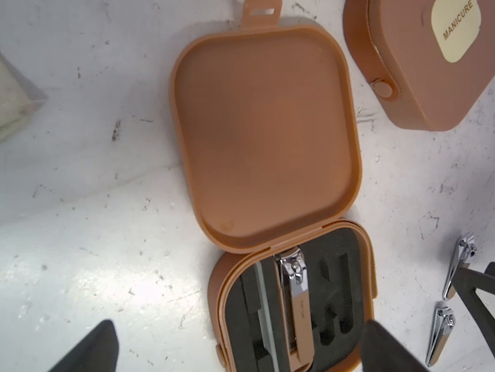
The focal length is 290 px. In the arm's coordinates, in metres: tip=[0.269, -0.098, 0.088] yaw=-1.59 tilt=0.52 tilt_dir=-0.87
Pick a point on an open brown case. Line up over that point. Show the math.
Open brown case: pixel (264, 134)
Spot straight below the gripper: (192, 252)
Error right in the picture: about 0.041 m
Error up in the picture: about 0.062 m
Picture right, in the arm's axes = (cos(yaw), sin(yaw)) = (cos(-1.59), sin(-1.59)) = (-0.019, -1.000)
Picture up, in the arm's axes = (-sin(yaw), cos(yaw)) = (1.000, -0.019)
Move = error right * picture right + error up * picture up = 0.041 * (-0.019, -1.000) + 0.062 * (1.000, -0.019) = (0.061, -0.042) m
Goal = tip + move = (0.269, -0.098) + (0.061, -0.042) = (0.330, -0.140) m
Length of the move = sqrt(0.061^2 + (-0.042)^2) = 0.074 m
Already lined up (within 0.02 m)? 0.074 >= 0.02, so no
